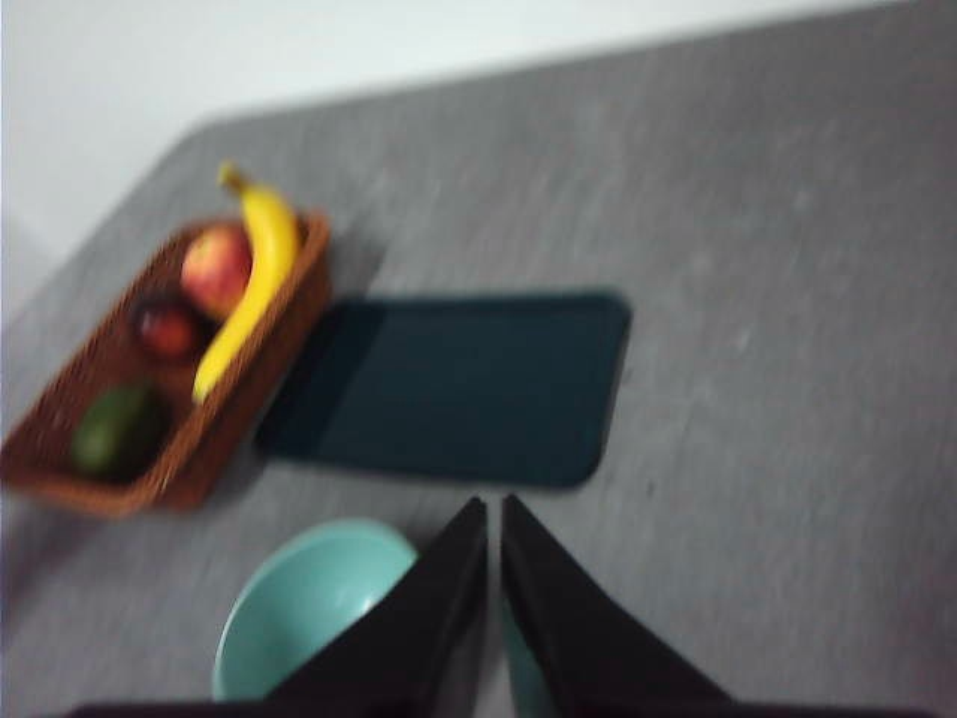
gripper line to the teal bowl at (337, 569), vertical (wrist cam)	Down: 18.1 cm
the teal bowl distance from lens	38.7 cm
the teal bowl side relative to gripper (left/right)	Left
